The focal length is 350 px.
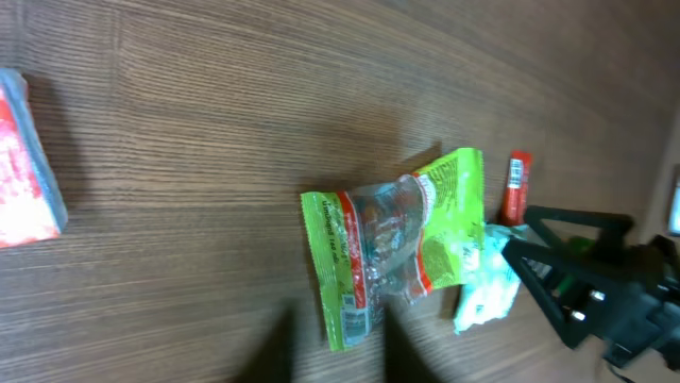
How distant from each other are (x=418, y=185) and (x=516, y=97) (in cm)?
19.0

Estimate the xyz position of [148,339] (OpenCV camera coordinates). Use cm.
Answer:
(-12.1, 9.3, 21.5)

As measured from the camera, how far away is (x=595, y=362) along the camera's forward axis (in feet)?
2.347

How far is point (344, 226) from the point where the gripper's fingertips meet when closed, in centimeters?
15.7

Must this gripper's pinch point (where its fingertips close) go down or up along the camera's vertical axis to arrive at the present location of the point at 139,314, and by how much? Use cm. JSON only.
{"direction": "down", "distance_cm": 4.1}

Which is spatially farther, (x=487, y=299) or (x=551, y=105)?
(x=551, y=105)

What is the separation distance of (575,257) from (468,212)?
0.346 ft

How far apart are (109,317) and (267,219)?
10.9cm

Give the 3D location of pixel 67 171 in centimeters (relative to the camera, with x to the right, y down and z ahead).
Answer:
(-14.1, -1.1, 17.6)

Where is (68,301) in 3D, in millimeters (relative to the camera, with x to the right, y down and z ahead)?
(-150, 60, 188)

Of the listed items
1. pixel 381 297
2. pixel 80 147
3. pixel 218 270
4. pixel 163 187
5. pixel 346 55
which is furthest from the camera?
pixel 381 297

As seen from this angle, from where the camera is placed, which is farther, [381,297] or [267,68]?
[381,297]

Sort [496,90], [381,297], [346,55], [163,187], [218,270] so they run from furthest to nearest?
[496,90] > [381,297] > [346,55] > [218,270] > [163,187]

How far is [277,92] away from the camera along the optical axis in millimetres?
229

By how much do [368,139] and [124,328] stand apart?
20.9 centimetres

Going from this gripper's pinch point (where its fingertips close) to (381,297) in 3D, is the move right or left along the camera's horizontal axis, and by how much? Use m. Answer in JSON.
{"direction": "right", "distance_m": 0.035}

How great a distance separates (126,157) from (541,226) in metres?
0.333

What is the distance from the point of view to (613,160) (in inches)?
21.86

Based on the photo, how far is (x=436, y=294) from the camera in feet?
1.201

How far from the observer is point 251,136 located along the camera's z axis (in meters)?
0.225

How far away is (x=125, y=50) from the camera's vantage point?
0.179 meters

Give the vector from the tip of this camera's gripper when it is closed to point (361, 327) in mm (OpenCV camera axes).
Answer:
(18, 75, 183)

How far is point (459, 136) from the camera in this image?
0.336m

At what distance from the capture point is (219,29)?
201 mm

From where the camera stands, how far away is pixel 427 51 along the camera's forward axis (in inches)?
11.52

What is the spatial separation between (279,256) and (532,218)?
23.4 centimetres

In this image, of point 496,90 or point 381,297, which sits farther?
point 496,90
